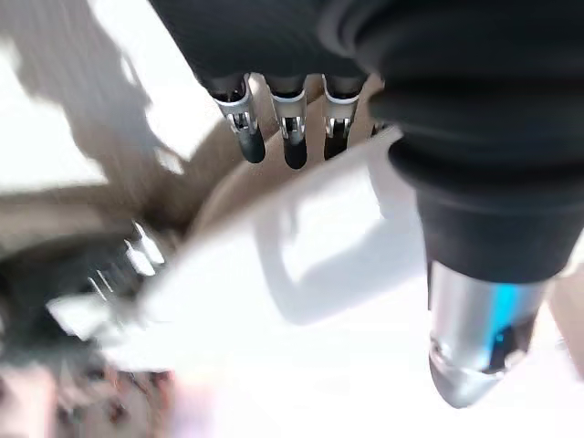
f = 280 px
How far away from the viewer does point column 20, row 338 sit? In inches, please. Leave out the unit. 6.9
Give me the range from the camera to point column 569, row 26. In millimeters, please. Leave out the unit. 37
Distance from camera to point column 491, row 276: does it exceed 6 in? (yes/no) No.
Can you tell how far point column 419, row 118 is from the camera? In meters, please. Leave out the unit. 0.053
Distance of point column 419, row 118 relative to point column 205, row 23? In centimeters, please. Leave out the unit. 5.3
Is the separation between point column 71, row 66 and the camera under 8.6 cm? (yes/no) No.
